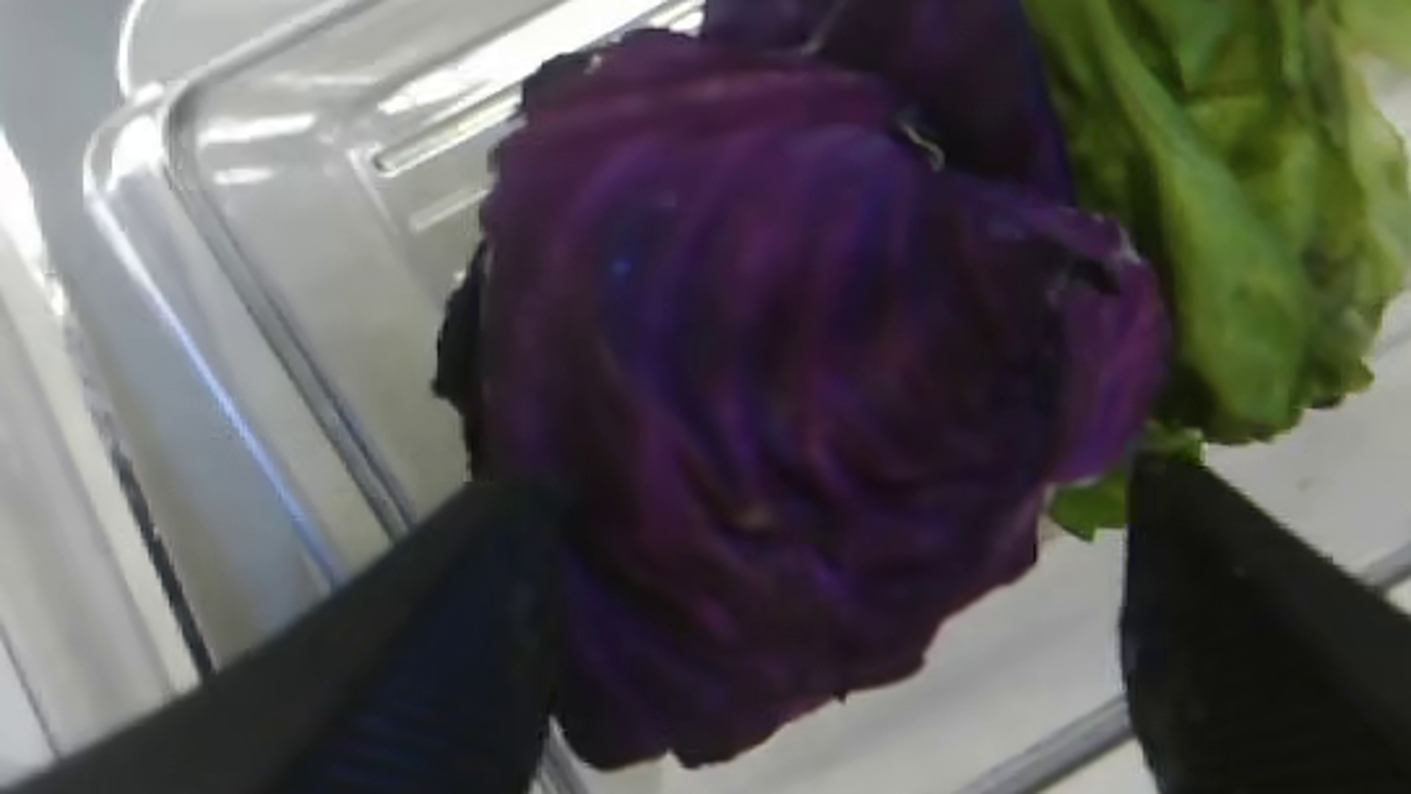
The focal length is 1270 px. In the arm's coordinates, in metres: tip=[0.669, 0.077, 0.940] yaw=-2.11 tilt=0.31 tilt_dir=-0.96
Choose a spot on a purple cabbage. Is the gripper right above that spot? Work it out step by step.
Purple cabbage: at (784, 397)
Where the gripper would land: (791, 429)
Gap right in the image ~ -0.001 m
Gap up in the image ~ 0.004 m
Image right, in the arm's axes = (cos(yaw), sin(yaw)) = (cos(-2.11), sin(-2.11)) = (-0.513, -0.858)
Image up, in the arm's axes = (-sin(yaw), cos(yaw)) = (0.858, -0.513)
Move = gap right * image right + gap up * image up = -0.001 * (-0.513, -0.858) + 0.004 * (0.858, -0.513) = (0.004, -0.001) m
Target = tip + move = (0.669, 0.077) + (0.004, -0.001) = (0.673, 0.076) m
Distance to move = sqrt(0.004**2 + (-0.001)**2) = 0.004 m
Lined up (within 0.02 m)? 0.004 < 0.02, so yes
